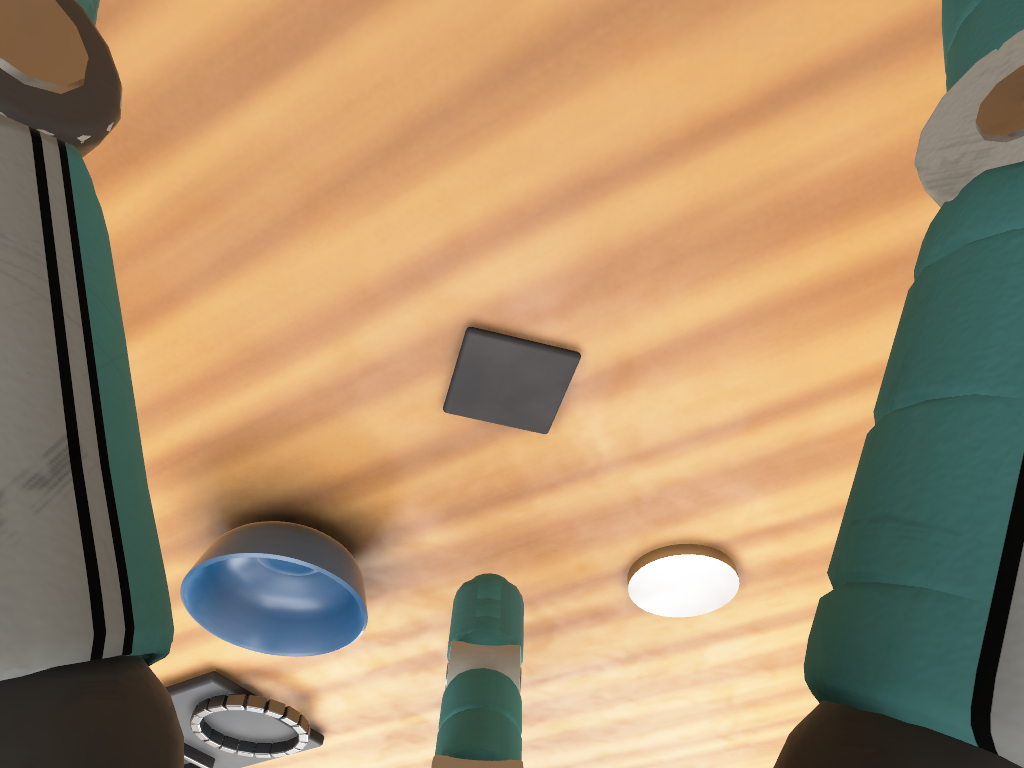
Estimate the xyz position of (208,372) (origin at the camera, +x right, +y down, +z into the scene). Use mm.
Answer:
(-156, -6, 402)

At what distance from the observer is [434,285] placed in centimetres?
36.1

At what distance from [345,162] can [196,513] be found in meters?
0.264

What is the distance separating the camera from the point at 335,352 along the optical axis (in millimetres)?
390

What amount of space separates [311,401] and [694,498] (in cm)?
22.3

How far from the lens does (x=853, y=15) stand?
278mm

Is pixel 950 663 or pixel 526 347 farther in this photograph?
pixel 526 347

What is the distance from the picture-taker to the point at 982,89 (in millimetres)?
61

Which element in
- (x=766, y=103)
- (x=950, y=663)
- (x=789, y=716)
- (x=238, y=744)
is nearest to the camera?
(x=950, y=663)

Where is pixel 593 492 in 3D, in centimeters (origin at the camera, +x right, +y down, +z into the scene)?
(4.7, 6.3, 45.4)

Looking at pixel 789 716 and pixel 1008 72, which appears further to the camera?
pixel 789 716

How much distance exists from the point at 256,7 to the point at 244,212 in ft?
0.285

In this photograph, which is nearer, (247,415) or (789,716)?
(247,415)

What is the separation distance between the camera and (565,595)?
525mm

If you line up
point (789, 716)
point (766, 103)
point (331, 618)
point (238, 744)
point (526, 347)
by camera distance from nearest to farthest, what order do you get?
1. point (766, 103)
2. point (526, 347)
3. point (331, 618)
4. point (789, 716)
5. point (238, 744)

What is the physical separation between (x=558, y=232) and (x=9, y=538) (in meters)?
0.311

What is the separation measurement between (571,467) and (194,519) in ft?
0.777

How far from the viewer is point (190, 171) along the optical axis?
32.7 cm

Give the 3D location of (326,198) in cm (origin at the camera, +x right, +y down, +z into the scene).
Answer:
(-7.9, -7.9, 33.3)

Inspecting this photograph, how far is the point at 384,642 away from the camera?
574 millimetres

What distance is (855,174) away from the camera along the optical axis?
318 mm

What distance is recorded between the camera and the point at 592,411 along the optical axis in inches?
16.18

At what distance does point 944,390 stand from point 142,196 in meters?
0.350
